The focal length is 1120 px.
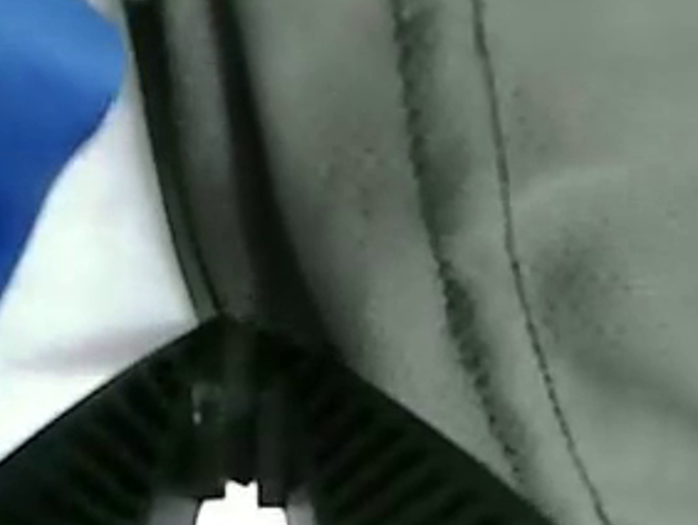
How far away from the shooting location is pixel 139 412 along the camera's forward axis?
0.369ft

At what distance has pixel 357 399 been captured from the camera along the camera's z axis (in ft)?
0.376

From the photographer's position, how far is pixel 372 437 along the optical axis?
109 millimetres

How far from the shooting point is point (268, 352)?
12.3cm
